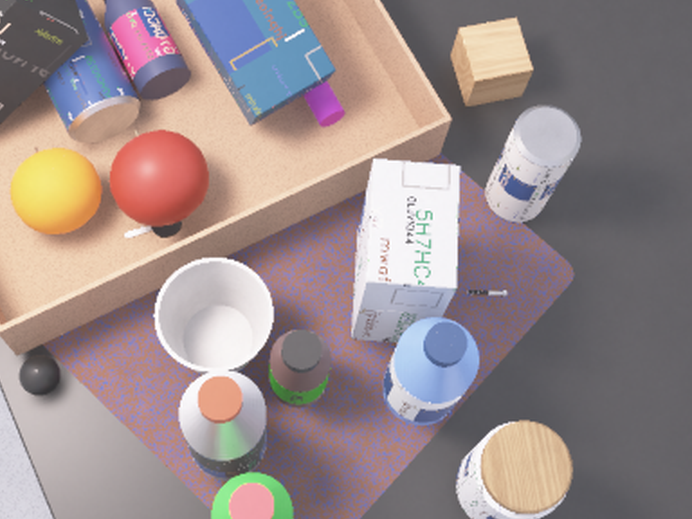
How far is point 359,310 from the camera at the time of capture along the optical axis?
2.980ft

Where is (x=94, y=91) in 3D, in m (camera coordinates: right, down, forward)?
(-0.208, -0.139, 0.973)

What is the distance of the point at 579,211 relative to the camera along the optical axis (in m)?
1.04

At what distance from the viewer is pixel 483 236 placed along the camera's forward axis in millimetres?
1028

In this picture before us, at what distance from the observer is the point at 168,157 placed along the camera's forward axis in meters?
0.94

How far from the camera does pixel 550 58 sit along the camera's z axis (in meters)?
1.09

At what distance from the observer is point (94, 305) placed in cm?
95.4

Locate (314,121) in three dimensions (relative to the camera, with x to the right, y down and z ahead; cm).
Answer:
(-2.8, -12.3, 104.9)

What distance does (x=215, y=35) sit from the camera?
0.96 metres

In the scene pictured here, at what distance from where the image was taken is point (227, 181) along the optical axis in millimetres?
1026

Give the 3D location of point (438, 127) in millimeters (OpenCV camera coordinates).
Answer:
(77, -110, 980)

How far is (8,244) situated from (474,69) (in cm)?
42.5

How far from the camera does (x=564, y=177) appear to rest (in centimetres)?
105.1
